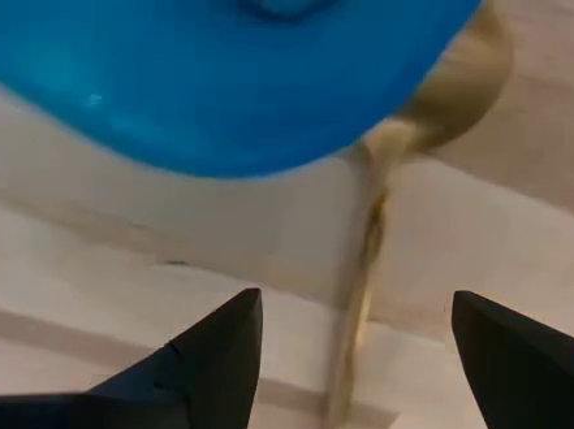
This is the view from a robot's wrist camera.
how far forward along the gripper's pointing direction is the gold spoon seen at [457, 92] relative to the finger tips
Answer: about 1.0 centimetres
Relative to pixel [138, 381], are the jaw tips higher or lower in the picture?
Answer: higher
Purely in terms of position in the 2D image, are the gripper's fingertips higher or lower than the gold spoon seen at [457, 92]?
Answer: lower
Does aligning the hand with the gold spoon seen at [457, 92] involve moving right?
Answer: yes
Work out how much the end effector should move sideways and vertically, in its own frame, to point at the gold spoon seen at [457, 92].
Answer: right 2.0 centimetres, up 5.2 centimetres
